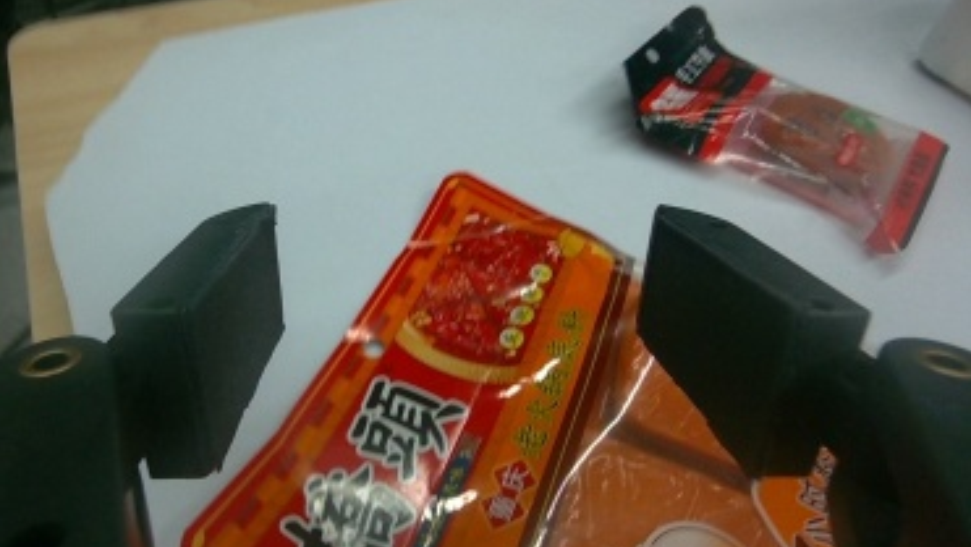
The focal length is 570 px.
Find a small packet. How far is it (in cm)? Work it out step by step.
Position in the image: (789, 124)
Edges: (637, 53), (922, 208)
Span in pixels = √((922 − 637)² + (208 − 53)²) = 324 px
Actual span ≈ 15.2 cm
Distance from the camera = focal length × actual span ÷ span in pixels = 570 × 15.2 ÷ 324 = 26.7 cm
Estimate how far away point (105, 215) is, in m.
0.237
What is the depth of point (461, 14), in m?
0.360
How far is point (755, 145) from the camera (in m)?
0.274
